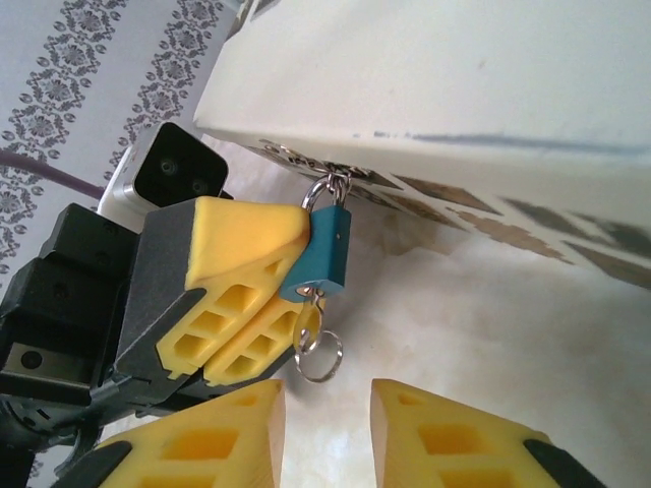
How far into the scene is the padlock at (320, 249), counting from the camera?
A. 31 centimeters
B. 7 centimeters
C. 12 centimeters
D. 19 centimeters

C

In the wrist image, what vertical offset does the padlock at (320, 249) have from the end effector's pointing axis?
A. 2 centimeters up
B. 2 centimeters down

A

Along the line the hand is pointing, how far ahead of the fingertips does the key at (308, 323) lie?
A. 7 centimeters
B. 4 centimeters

B

